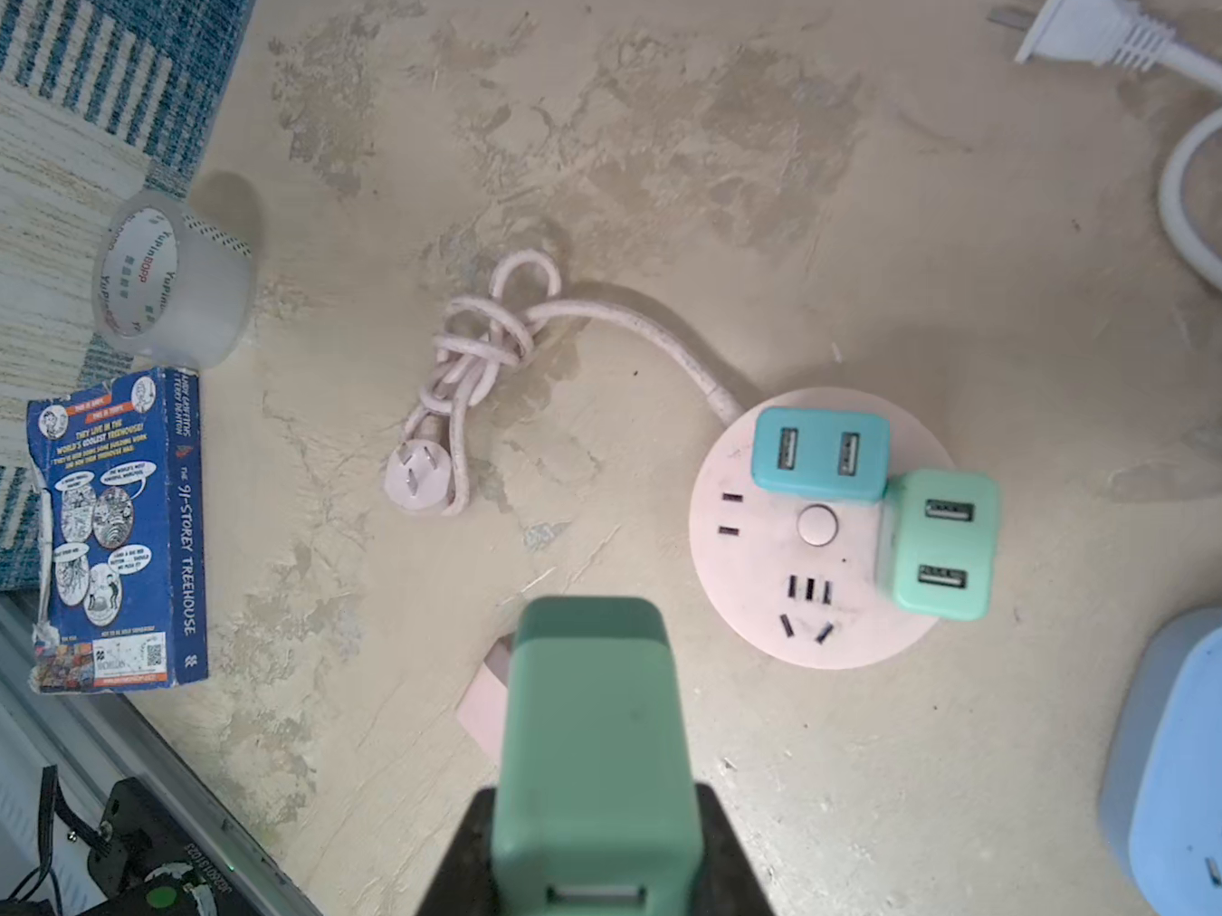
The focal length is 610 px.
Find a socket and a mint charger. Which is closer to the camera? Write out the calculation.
Socket: pixel (766, 596), depth ≈ 23.8 cm
Mint charger: pixel (940, 547), depth ≈ 17.6 cm
Comparison: 17.6 < 23.8
Closer: mint charger
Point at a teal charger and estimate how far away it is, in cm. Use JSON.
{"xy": [818, 452], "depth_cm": 19.0}
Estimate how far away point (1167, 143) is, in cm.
22.1
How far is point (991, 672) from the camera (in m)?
0.231
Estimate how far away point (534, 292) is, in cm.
32.2
